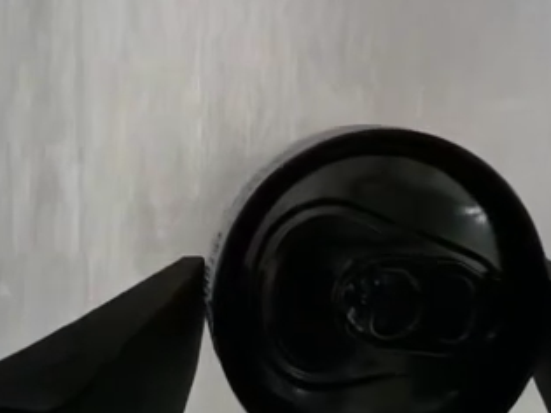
> How far is the black can at pixel (371, 296) from me, looking through this camera?
The camera is 8.8 centimeters from the black can at pixel (371, 296).
> depth from camera for the point at (142, 287)
It's 9.1 centimeters away.
> How much distance separates the camera from the point at (270, 273)?
Depth: 8.8 centimeters.
